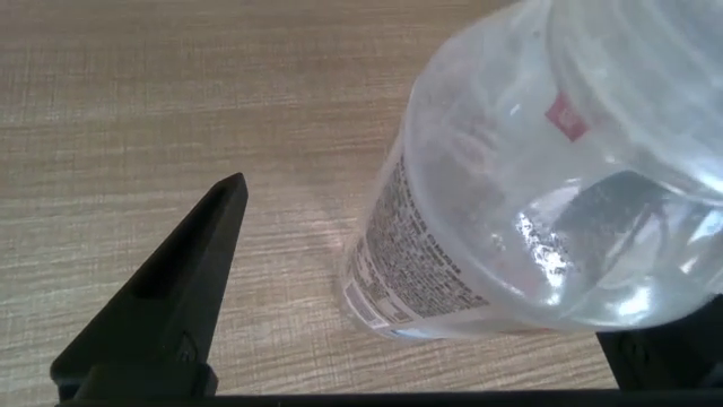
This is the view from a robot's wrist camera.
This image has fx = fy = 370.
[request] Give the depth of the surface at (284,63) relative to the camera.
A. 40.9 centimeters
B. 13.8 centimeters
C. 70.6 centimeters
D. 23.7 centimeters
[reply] D. 23.7 centimeters
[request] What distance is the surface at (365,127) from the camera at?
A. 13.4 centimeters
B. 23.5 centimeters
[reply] B. 23.5 centimeters
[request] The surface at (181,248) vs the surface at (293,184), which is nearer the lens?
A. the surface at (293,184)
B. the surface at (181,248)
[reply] B. the surface at (181,248)
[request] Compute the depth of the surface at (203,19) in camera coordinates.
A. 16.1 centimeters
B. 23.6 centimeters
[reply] B. 23.6 centimeters
